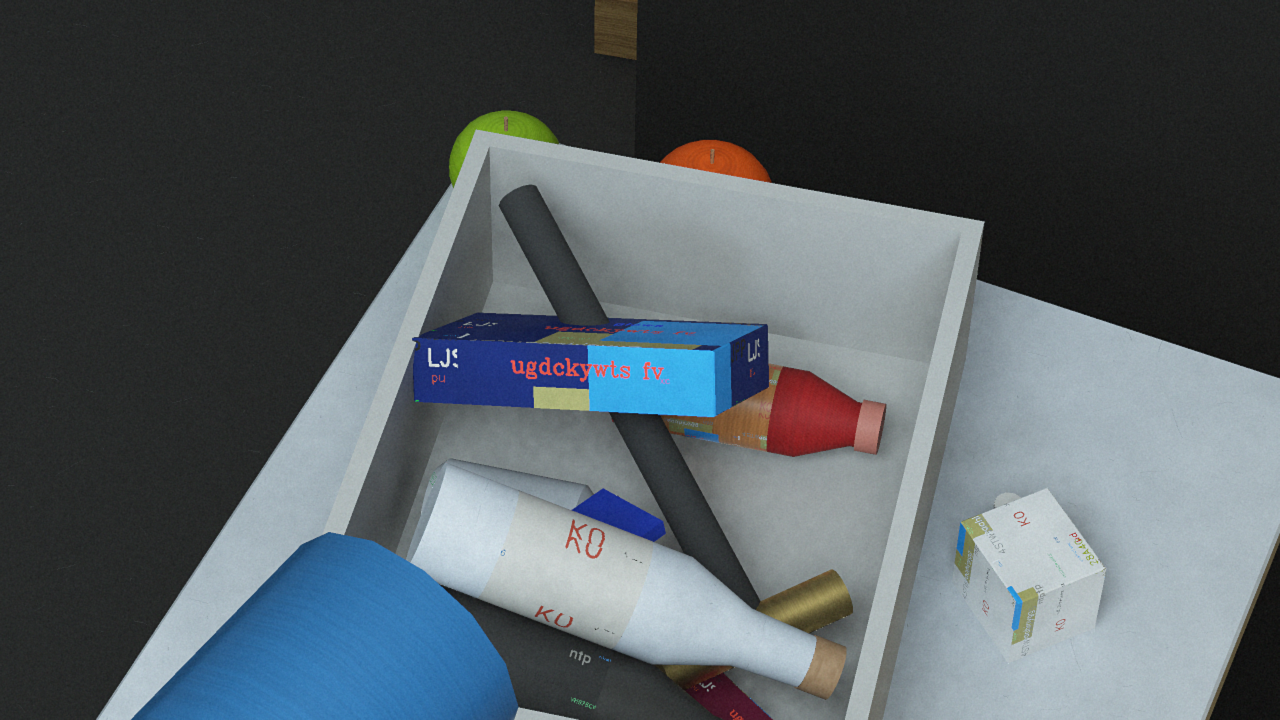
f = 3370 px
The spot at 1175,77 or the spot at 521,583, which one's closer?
The spot at 521,583
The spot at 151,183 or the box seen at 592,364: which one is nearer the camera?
The box seen at 592,364
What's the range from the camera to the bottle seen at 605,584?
Approx. 5.7 feet
